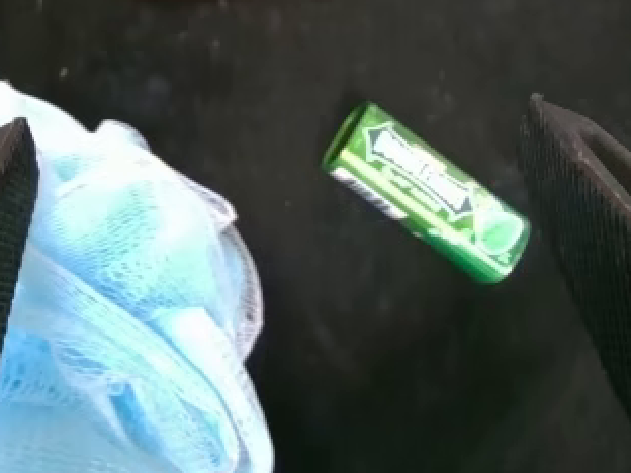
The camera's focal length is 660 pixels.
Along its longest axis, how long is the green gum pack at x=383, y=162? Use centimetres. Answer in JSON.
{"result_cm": 8.4}

